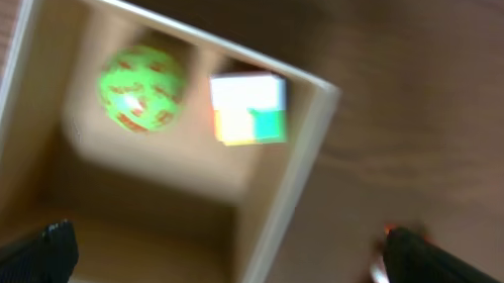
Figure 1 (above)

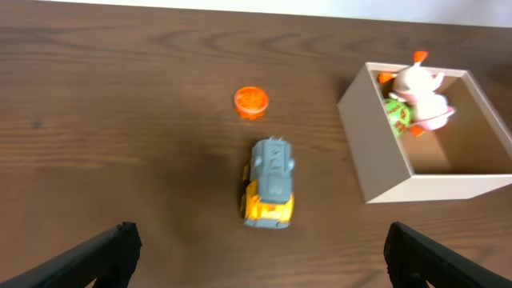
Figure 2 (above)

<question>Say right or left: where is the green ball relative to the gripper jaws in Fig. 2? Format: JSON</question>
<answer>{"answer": "right"}</answer>
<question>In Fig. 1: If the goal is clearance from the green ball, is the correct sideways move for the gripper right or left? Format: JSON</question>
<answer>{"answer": "right"}</answer>
